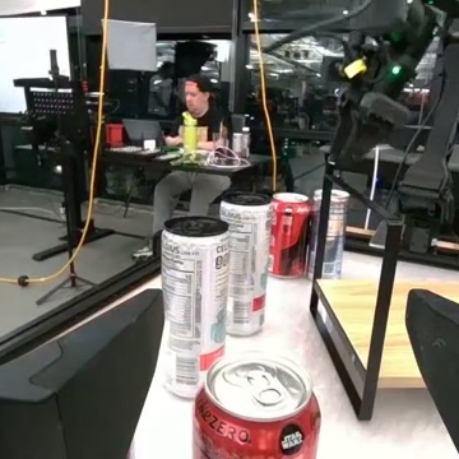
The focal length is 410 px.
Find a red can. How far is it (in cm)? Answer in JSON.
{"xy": [290, 203], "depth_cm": 61.7}
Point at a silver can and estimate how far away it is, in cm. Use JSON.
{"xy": [245, 205], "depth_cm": 43.6}
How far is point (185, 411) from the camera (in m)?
0.361
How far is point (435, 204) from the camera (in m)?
0.684
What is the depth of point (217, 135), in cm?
263.5
